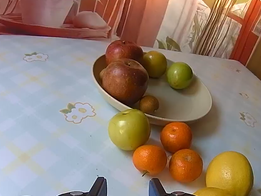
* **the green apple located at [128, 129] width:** 47 mm
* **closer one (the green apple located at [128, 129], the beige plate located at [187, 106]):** The green apple
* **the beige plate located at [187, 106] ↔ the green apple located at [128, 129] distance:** 160 mm
